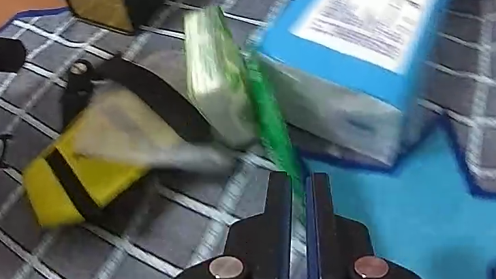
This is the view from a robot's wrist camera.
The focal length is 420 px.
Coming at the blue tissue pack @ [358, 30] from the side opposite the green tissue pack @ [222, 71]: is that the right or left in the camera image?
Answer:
right
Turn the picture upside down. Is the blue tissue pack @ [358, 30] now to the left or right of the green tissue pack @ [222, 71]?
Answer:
left
